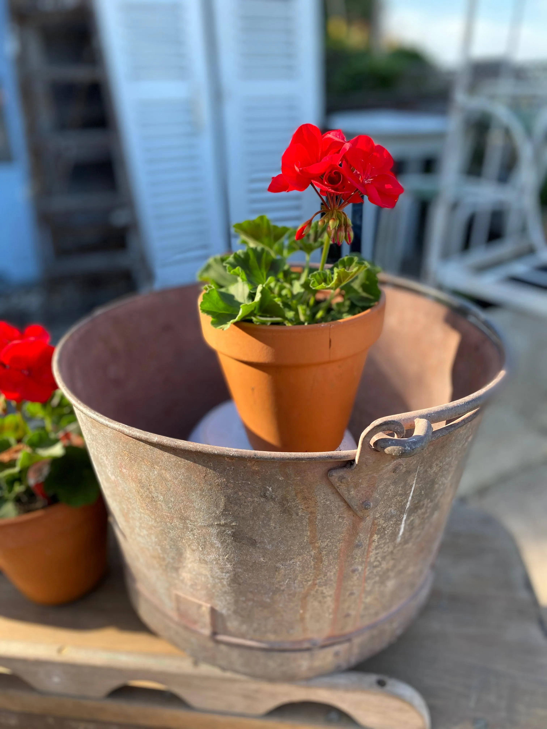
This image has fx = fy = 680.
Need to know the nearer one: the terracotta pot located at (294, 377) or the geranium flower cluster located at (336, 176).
The geranium flower cluster is nearer.
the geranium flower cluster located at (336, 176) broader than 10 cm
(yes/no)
no
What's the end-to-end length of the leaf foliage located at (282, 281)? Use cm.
Somewhere around 14.6 cm.
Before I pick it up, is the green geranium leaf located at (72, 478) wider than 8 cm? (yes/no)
no
